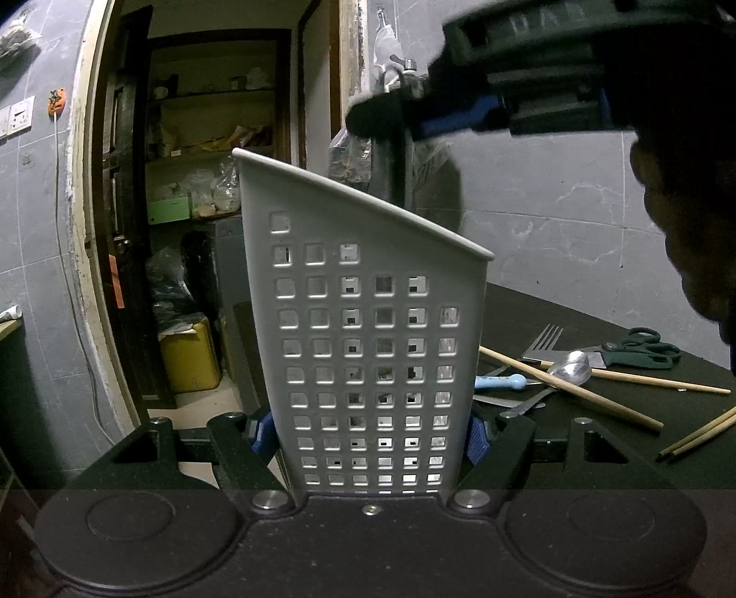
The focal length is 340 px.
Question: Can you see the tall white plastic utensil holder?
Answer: Yes

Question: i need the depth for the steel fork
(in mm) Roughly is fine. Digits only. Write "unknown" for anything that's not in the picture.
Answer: 367

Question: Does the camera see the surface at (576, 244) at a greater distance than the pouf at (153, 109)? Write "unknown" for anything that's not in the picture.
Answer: unknown

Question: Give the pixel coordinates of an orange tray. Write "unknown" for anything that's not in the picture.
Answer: unknown

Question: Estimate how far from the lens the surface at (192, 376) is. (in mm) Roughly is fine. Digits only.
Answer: 1575

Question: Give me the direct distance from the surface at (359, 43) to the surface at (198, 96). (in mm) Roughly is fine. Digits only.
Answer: 1364

